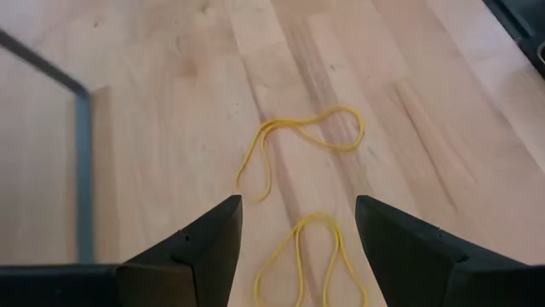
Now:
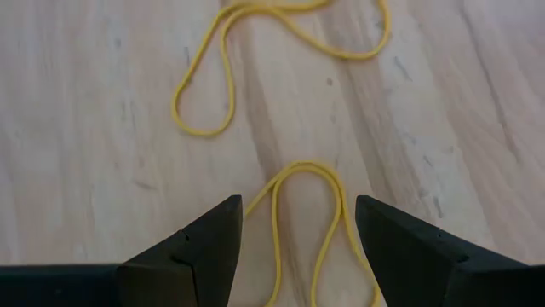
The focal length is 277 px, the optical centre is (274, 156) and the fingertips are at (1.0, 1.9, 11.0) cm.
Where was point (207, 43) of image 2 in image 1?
[253, 145]
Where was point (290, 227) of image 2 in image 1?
[308, 256]
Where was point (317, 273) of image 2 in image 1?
[326, 286]
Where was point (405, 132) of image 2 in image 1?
[380, 194]
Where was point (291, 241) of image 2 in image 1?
[308, 265]
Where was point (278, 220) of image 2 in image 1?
[300, 251]
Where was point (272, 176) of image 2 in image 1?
[295, 224]
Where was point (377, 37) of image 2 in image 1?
[356, 134]
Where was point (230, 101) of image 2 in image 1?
[268, 179]
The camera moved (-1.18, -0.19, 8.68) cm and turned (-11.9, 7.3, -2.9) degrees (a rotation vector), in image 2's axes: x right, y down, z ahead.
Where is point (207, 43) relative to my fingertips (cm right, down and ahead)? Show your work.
Same point in image 1: (253, 145)
Lens distortion: small
Without the rotation = (253, 145) rotated by (11.9, -7.3, 2.9) degrees = (218, 83)
Disparity in y = 83 − 43 = 40 px
Pixels from centre = 83 − 156 = -73 px
Depth = (focal length × move down − pixels from centre × move ahead) / disparity = (277 × (-0.19) − (-73) × 8.68) / 40 = (-52.63 − (-633.64)) / 40 = 581.01 / 40 = 14.5 cm
Right of the camera = (x − centre x) × depth / focal length = (207 − 274) × 14.5 / 277 = -3.5 cm
Down from the camera = (y − centre y) × depth / focal length = (43 − 156) × 14.5 / 277 = -5.9 cm
From the fingertips = (right, down, depth) − fingertips = (-3.5, -5.9, 14.5) − (1.0, 1.9, 11.0) = (-4.5, -7.8, 3.5) cm
Between the fingers? no
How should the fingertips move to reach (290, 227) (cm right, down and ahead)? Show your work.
Same point in image 1: (308, 256)
Lens distortion: small
Without the rotation = (308, 256) rotated by (11.9, -7.3, 2.9) degrees = (268, 195)
Disparity in y = 195 − 227 = -32 px
Pixels from centre = 195 − 156 = 39 px
Depth = (focal length × move down − pixels from centre × move ahead) / disparity = (277 × (-0.19) − 39 × 8.68) / (-32) = (-52.63 − 338.52) / (-32) = -391.15 / (-32) = 12.2 cm
Right of the camera = (x − centre x) × depth / focal length = (290 − 274) × 12.2 / 277 = 0.7 cm
Down from the camera = (y − centre y) × depth / focal length = (227 − 156) × 12.2 / 277 = 3.1 cm
From the fingertips = (right, down, depth) − fingertips = (0.7, 3.1, 12.2) − (1.0, 1.9, 11.0) = (-0.3, 1.2, 1.2) cm
Between the fingers? maybe
